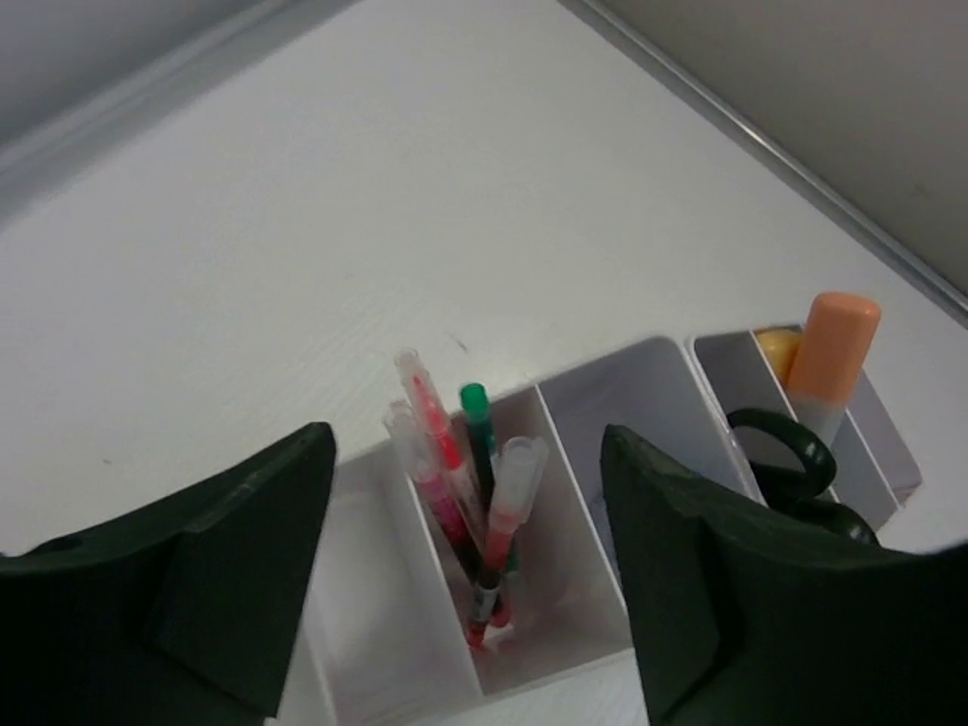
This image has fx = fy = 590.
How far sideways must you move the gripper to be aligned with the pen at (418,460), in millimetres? About 18 millimetres to the left.
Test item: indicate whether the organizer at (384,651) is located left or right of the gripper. For the organizer at (384,651), it's left.
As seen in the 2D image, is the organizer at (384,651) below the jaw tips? Yes.
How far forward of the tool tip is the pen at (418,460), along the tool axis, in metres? About 0.023 metres.
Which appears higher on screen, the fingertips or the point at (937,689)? The fingertips are higher in the photo.
